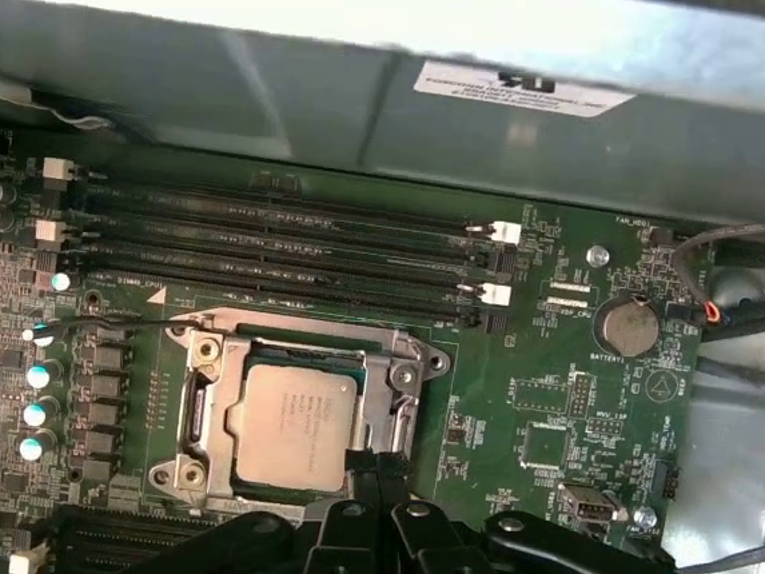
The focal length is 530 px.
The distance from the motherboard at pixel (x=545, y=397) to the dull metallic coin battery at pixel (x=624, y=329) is 0.038 m.
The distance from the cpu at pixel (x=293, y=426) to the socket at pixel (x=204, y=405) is 0.033 m.
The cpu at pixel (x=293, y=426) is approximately 0.044 m in width.
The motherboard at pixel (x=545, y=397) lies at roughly 0.198 m from the camera.
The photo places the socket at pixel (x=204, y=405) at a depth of 0.190 m.
